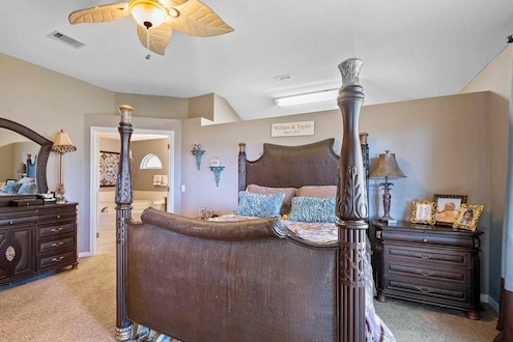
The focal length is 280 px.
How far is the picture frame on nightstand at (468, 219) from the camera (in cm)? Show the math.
Edges: (452, 226), (483, 205)
Actual size ≈ 36.0 cm
Apparent size = √((483 − 452)² + (226 − 205)²) = 37 px
Distance from the camera = focal length × actual size ÷ apparent size = 280 × 36.0 ÷ 37 = 272.4 cm
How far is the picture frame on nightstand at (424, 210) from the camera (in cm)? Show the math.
Edges: (423, 199), (423, 224)
Actual size ≈ 26.2 cm
Apparent size = 224 − 199 = 25 px
Distance from the camera = focal length × actual size ÷ apparent size = 280 × 26.2 ÷ 25 = 293.4 cm
